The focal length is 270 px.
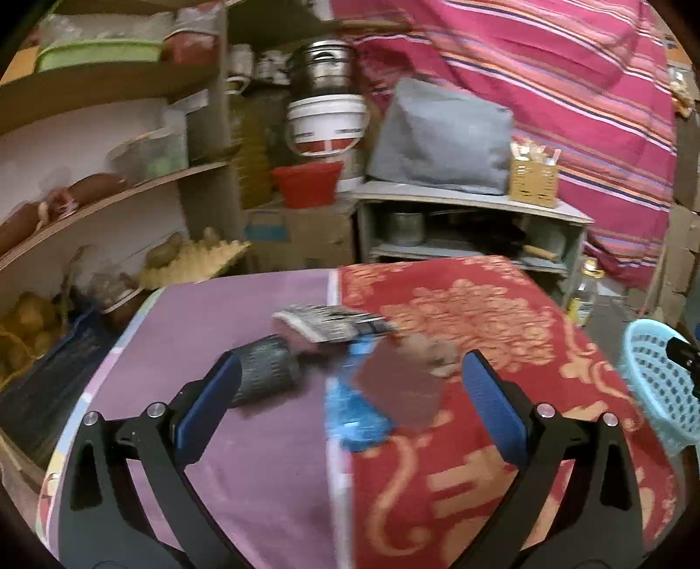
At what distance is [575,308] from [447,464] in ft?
3.576

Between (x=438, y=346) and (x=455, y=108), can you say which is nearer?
(x=438, y=346)

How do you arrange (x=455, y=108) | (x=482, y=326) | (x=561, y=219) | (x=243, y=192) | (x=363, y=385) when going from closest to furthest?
(x=363, y=385) → (x=482, y=326) → (x=561, y=219) → (x=455, y=108) → (x=243, y=192)

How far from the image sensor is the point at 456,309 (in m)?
0.351

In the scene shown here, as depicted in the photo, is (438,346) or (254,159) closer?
(438,346)

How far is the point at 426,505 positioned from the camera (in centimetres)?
14.1

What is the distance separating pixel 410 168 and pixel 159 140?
0.766m

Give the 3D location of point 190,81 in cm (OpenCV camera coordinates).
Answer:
(-46.4, -57.3, 52.3)

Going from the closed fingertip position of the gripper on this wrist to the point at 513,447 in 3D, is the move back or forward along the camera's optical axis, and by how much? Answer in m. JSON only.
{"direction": "back", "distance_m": 0.072}

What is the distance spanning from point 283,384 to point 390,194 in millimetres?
638

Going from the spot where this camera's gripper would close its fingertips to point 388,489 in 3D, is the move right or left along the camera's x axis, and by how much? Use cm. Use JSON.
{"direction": "right", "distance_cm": 3.0}

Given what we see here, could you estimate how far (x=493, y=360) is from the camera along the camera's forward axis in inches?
10.26

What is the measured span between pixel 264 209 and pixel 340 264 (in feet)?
0.927

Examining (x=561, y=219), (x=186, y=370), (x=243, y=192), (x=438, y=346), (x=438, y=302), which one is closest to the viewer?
(x=438, y=346)

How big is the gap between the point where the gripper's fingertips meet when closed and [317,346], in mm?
104

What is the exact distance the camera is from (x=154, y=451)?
1.78 inches

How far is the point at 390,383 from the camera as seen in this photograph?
208 millimetres

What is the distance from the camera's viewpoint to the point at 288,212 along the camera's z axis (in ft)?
2.400

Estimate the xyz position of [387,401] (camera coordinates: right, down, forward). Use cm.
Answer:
(3.0, 9.8, 20.0)

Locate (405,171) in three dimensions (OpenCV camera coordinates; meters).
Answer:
(0.191, -0.370, 0.869)

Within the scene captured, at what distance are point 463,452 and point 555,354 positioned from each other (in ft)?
0.580

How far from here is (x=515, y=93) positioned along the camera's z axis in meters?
0.710

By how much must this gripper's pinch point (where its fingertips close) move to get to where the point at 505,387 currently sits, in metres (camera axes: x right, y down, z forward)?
(0.054, 0.002, -0.054)

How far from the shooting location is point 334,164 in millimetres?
757

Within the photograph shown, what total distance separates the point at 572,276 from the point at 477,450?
807 millimetres

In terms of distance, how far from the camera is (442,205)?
34.47 inches

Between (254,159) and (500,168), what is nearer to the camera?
(500,168)
